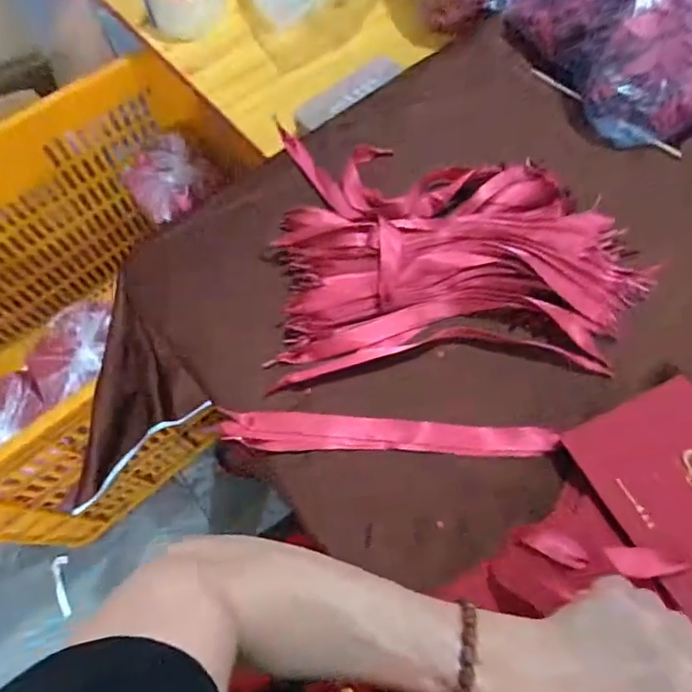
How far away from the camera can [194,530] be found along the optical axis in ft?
2.968

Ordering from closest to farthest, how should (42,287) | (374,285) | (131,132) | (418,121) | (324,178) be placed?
(374,285) < (324,178) < (418,121) < (131,132) < (42,287)

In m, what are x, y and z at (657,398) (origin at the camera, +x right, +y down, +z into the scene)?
(0.308, 0.051, 0.494)

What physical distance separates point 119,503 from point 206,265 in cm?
56.5

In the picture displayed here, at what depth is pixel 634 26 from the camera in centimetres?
50.7

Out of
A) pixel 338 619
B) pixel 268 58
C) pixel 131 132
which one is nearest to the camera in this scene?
pixel 338 619

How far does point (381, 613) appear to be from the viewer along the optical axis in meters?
0.273

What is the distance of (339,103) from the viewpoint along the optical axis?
24.47 inches

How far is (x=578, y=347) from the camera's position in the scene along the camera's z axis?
18.09 inches

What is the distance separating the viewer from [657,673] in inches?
9.99

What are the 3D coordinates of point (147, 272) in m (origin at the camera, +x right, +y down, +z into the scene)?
(-0.212, -0.079, 0.535)

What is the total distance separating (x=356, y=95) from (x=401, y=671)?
1.964 ft

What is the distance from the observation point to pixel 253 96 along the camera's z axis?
2.275 ft

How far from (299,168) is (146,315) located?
0.762 feet

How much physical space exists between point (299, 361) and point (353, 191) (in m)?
0.194

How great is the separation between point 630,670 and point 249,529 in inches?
29.49

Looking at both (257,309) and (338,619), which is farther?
(257,309)

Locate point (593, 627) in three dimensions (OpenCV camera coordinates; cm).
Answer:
(13.1, 15.0, 26.5)

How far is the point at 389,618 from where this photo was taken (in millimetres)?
273

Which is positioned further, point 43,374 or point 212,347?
point 43,374

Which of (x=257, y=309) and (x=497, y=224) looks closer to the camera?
(x=497, y=224)

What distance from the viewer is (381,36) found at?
0.706 m
